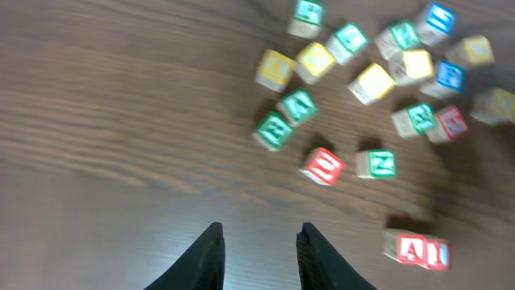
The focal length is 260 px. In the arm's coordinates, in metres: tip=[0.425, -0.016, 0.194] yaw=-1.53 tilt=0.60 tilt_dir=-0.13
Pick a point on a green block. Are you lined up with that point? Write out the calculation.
Green block: at (274, 131)
Where the gripper would land if it went straight down: (237, 199)
Offset right in the picture ≈ 0.037 m
Offset up in the picture ≈ 0.073 m
Picture right, in the arm's axes = (cos(yaw), sin(yaw)) = (cos(-1.53), sin(-1.53)) = (0.041, -0.999)
Picture up, in the arm's axes = (-sin(yaw), cos(yaw)) = (0.999, 0.041)
Move = offset right · picture right + offset up · picture up = 0.037 · (0.041, -0.999) + 0.073 · (0.999, 0.041) = (0.074, -0.034) m
Target = tip + move = (0.425, -0.016) + (0.074, -0.034) = (0.499, -0.050) m
Length of the move = √(0.074² + (-0.034)²) = 0.081 m
Lined up (within 0.02 m)? 0.081 ≥ 0.02, so no
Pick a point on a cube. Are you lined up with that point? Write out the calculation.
Cube: at (315, 60)
Where the gripper would land if it went straight down: (237, 199)
Offset right in the picture ≈ 0.082 m
Offset up in the picture ≈ 0.154 m
Picture right, in the arm's axes = (cos(yaw), sin(yaw)) = (cos(-1.53), sin(-1.53)) = (0.041, -0.999)
Picture up, in the arm's axes = (-sin(yaw), cos(yaw)) = (0.999, 0.041)
Move = offset right · picture right + offset up · picture up = 0.082 · (0.041, -0.999) + 0.154 · (0.999, 0.041) = (0.157, -0.076) m
Target = tip + move = (0.425, -0.016) + (0.157, -0.076) = (0.582, -0.092) m
Length of the move = √(0.157² + (-0.076)²) = 0.174 m
Lined up (within 0.02 m)? 0.174 ≥ 0.02, so no
